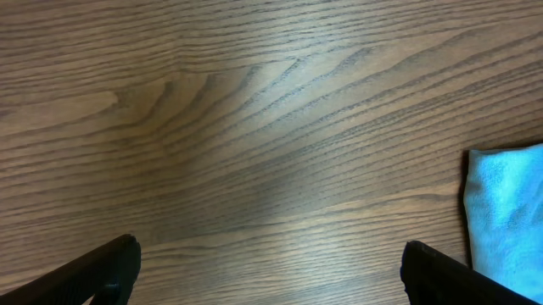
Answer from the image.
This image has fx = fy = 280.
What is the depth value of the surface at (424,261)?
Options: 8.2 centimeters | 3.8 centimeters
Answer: 8.2 centimeters
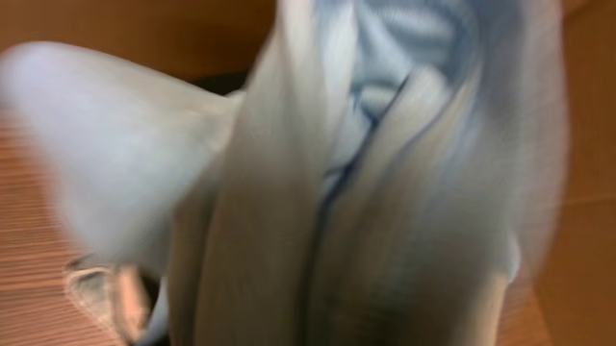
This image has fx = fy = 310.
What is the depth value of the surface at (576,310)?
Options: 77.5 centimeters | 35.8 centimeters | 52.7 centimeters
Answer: 35.8 centimeters
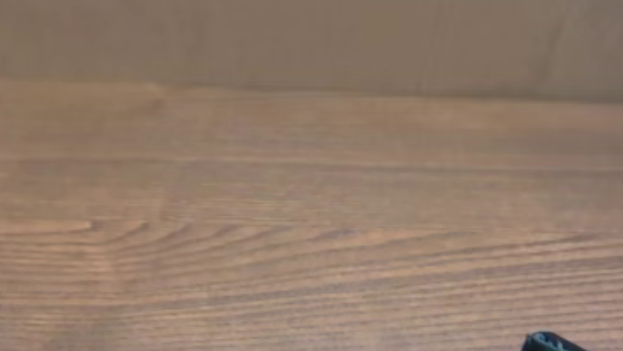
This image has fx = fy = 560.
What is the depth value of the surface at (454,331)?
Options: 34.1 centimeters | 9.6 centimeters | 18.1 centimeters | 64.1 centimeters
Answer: 34.1 centimeters
